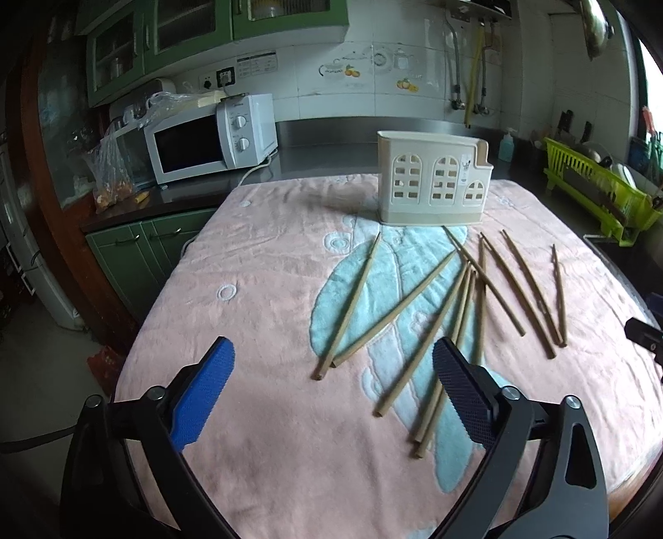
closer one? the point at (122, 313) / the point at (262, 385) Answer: the point at (262, 385)
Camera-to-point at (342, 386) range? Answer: 20.1 centimeters
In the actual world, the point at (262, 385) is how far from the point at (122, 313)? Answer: 122.1 centimeters
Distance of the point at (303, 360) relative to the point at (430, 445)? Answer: 13.4 centimeters
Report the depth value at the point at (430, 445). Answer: 15.3 centimeters
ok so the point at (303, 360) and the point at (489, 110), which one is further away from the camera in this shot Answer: the point at (489, 110)
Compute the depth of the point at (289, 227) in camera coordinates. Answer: 40.8 centimeters
